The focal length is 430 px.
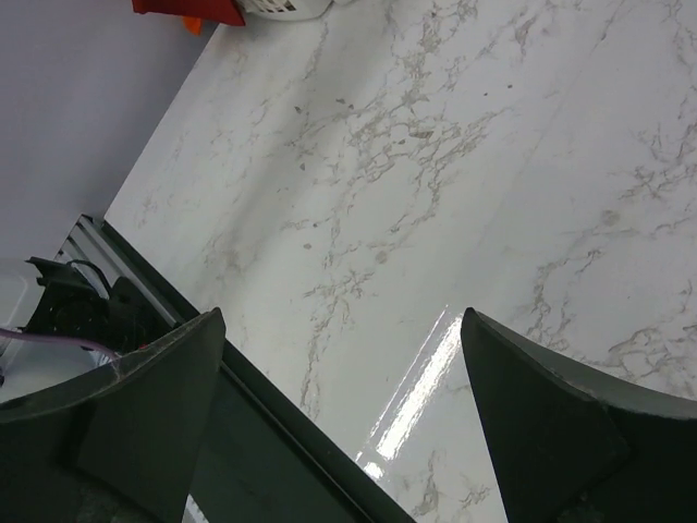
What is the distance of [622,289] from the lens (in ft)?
1.01

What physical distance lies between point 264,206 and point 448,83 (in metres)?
0.25

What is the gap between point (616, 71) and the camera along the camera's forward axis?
35.6cm

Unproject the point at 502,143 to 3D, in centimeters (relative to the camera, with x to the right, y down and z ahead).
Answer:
(14.3, -10.9, 38.9)

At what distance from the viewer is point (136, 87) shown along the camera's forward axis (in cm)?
71.5

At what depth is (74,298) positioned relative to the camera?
452 mm

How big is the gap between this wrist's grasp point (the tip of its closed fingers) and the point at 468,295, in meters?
0.24

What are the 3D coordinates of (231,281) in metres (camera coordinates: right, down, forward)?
(-0.138, 0.023, 0.512)

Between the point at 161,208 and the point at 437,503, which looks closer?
the point at 437,503

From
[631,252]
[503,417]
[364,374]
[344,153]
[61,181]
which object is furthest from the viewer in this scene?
[61,181]

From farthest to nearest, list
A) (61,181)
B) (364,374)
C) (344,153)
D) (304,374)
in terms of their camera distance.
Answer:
1. (61,181)
2. (344,153)
3. (304,374)
4. (364,374)

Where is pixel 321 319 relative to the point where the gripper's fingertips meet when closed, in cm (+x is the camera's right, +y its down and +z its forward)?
(-2.3, 3.7, 28.2)

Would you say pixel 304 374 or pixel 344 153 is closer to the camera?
pixel 304 374

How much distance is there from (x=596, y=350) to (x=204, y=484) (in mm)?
390

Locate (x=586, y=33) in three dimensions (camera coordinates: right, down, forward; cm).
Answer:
(21.6, -20.7, 37.9)

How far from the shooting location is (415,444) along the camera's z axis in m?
0.35

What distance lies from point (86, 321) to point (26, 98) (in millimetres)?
391

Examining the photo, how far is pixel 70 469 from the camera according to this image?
0.07 m

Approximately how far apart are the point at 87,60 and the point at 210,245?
0.38 m

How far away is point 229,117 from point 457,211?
388mm

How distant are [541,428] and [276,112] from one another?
54.4cm

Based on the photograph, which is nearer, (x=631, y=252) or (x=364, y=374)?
(x=631, y=252)

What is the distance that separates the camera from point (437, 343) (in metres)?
0.36

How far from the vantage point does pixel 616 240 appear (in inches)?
12.55

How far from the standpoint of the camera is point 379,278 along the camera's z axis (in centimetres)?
41.1

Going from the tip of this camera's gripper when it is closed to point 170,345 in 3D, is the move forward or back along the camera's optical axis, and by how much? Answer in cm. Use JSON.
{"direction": "back", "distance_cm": 4.0}

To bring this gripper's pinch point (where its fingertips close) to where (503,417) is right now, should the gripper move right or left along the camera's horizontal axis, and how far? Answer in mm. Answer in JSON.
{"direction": "right", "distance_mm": 43}
